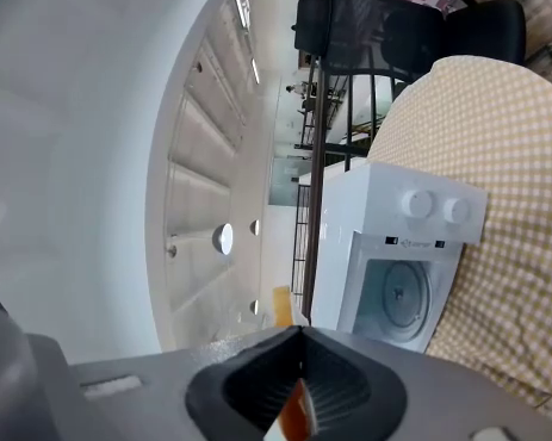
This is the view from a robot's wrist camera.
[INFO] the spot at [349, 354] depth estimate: 6 cm.
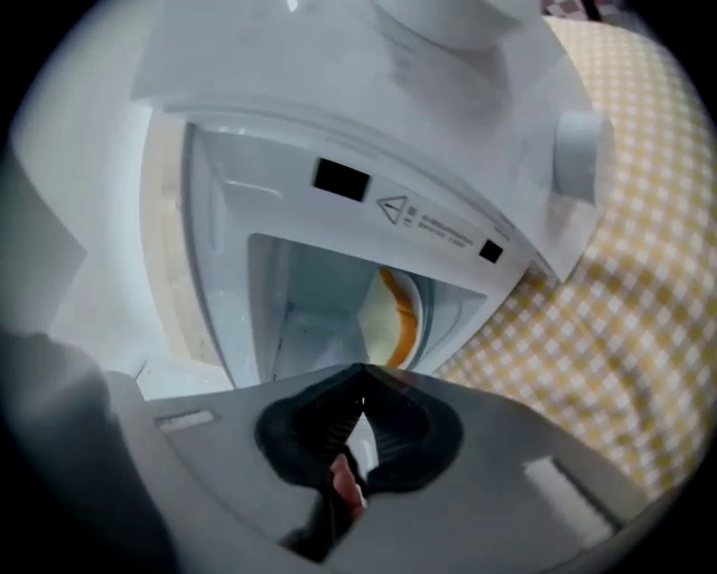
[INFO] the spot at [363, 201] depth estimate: 8 cm.
